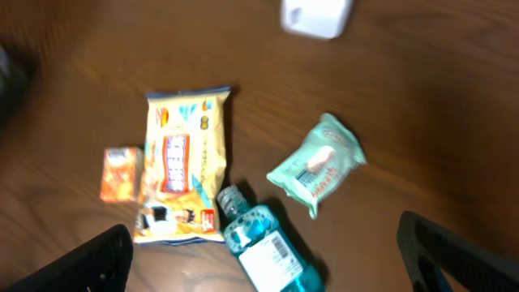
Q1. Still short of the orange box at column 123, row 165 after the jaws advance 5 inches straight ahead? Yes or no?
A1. Yes

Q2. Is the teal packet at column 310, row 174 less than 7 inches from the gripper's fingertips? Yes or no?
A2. No

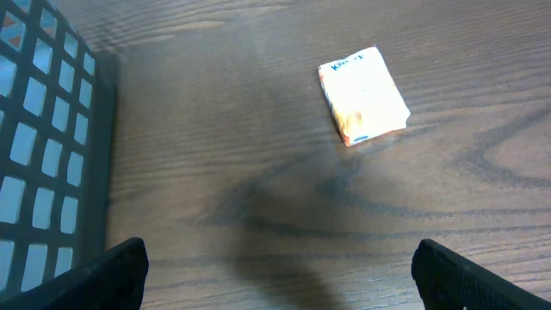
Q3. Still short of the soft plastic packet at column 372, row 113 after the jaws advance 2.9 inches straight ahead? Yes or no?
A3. Yes

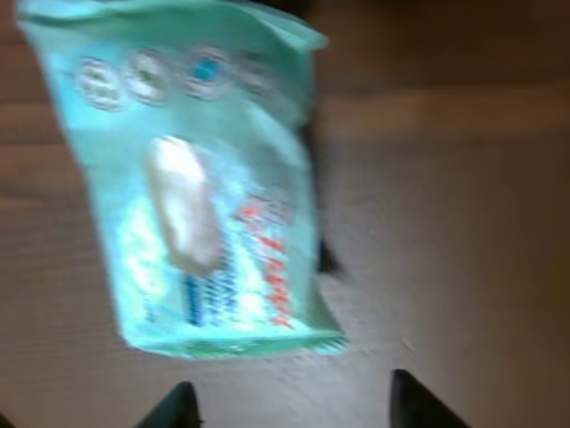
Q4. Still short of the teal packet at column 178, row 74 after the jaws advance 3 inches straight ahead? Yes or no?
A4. No

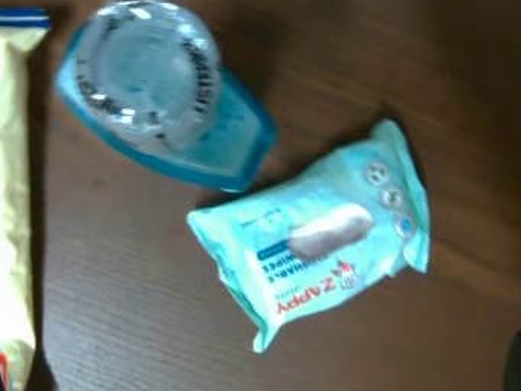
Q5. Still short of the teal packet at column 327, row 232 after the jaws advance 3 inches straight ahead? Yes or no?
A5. Yes

